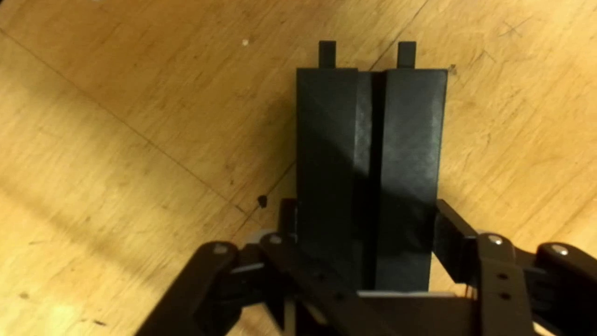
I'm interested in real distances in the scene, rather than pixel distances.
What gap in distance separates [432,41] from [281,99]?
8.1cm

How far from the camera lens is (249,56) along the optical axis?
0.162 m

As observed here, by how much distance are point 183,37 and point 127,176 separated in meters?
0.071

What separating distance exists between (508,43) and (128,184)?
0.203 meters

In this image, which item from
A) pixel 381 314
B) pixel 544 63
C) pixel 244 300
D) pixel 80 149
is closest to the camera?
pixel 381 314

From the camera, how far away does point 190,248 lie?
0.172 m

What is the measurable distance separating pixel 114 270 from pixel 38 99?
0.285 feet

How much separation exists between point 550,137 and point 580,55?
0.045m

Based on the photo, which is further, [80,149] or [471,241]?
[80,149]

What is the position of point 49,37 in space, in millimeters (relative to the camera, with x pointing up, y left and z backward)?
(59, 111, -151)

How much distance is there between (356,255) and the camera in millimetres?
166

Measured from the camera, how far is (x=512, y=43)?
0.176 meters

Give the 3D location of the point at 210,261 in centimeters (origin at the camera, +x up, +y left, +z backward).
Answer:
(-2.8, 2.8, -10.7)

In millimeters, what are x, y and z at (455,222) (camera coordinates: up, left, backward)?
(-21, -62, -136)

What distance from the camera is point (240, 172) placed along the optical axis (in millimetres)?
169

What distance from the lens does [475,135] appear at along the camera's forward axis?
0.593 feet

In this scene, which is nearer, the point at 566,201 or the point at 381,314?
the point at 381,314

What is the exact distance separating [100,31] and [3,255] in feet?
0.375

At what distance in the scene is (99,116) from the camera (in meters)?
0.158

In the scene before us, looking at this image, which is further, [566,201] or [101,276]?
[566,201]

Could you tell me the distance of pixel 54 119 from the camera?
15.6 cm

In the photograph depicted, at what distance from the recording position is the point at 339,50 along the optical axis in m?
0.167

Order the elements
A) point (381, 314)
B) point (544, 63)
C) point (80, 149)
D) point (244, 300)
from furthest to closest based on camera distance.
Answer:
point (544, 63) > point (80, 149) > point (244, 300) > point (381, 314)
